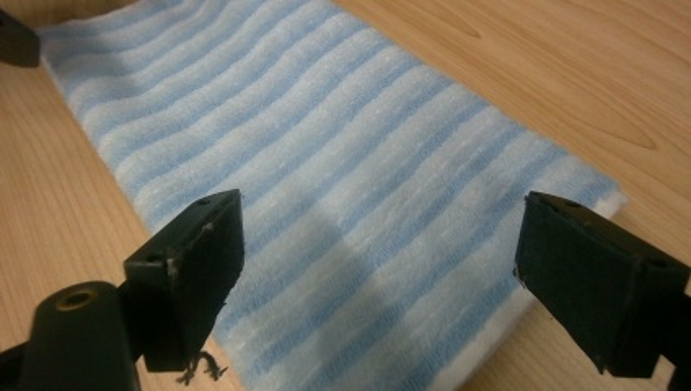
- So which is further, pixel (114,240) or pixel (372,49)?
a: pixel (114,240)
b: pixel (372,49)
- b
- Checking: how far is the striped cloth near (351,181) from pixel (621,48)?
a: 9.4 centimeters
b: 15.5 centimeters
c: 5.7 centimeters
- b
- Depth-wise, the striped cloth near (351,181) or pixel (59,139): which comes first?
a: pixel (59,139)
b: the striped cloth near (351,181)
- b
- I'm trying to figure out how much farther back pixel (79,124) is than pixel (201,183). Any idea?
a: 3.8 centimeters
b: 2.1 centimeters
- a
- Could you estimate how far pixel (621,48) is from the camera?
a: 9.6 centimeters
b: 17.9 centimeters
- b
